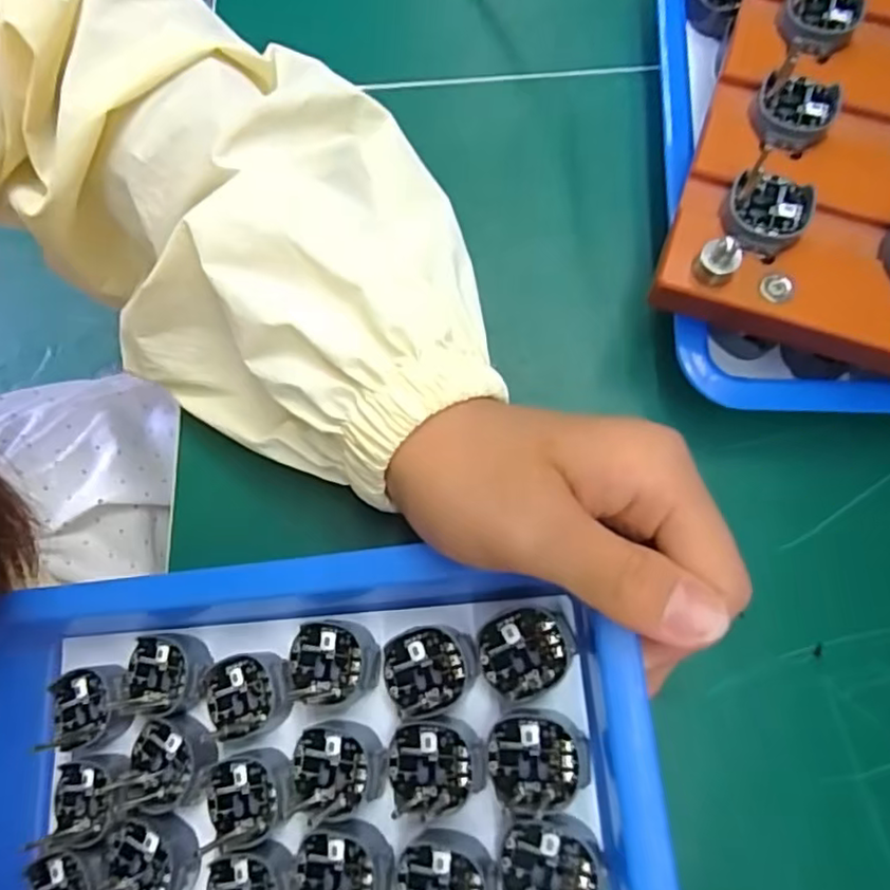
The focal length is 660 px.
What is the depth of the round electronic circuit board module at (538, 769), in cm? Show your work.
Edges: (531, 711), (531, 814)
Physical size ~ 2.9 cm
Apparent size = 814 - 711 = 103 px
Distance = focal length * physical size / apparent size = 660 * 2.9 / 103 = 18.6 cm
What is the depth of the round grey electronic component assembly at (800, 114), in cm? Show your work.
Edges: (752, 104), (831, 125)
Physical size ~ 2.7 cm
Apparent size = sqrt((831 - 752)**2 + (125 - 104)**2) = 82 px
Distance = focal length * physical size / apparent size = 660 * 2.7 / 82 = 21.7 cm
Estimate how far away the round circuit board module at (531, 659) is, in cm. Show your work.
Edges: (478, 652), (574, 652)
Physical size ~ 2.8 cm
Apparent size = 574 - 478 = 96 px
Distance = focal length * physical size / apparent size = 660 * 2.8 / 96 = 19.2 cm
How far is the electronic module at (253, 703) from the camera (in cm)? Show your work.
Edges: (245, 654), (245, 741)
Physical size ~ 2.8 cm
Apparent size = 741 - 654 = 87 px
Distance = focal length * physical size / apparent size = 660 * 2.8 / 87 = 21.2 cm
